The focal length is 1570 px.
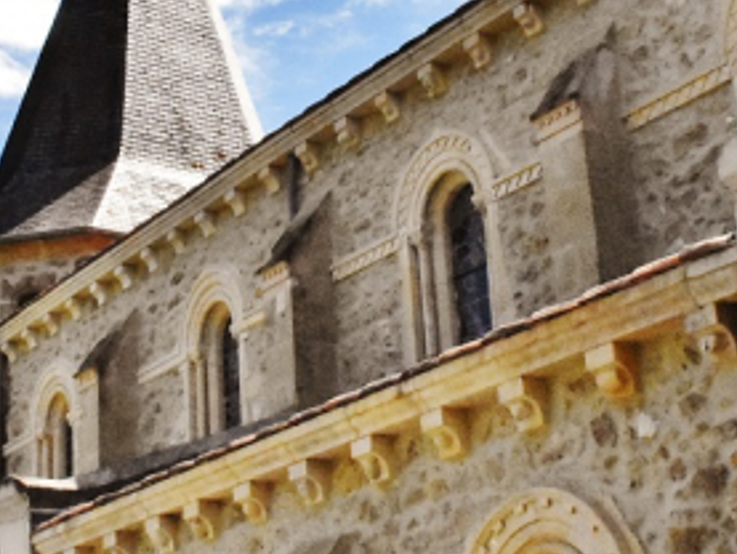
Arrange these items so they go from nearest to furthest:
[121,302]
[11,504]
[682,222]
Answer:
[682,222]
[11,504]
[121,302]

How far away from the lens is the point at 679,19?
482 inches

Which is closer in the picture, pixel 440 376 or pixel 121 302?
pixel 440 376

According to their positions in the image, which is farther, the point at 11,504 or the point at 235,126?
the point at 235,126

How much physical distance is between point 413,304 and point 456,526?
5.24 m

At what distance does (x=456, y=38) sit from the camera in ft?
46.7

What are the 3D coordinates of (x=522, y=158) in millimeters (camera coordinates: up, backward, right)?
(1031, -13634, 1340)

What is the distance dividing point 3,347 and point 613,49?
41.1 ft

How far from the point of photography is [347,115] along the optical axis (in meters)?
15.6

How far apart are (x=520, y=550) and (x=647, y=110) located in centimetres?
458

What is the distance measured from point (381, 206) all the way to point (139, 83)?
1065cm

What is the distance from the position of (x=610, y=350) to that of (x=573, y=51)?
5374 millimetres

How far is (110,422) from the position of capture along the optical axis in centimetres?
1893

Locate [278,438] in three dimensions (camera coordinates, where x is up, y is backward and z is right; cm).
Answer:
(-110, -1085, -62)

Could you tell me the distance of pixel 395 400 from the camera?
9806 millimetres

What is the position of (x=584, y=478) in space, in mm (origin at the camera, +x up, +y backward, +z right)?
(-1112, -8771, 1194)

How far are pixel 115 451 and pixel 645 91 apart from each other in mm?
9109

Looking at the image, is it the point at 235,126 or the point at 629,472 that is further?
the point at 235,126

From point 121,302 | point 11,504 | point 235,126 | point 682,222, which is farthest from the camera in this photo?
point 235,126

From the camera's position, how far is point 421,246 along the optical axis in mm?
14793

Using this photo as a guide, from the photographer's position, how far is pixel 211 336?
1808 cm

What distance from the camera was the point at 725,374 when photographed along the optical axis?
7959 millimetres

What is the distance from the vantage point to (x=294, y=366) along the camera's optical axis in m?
15.5
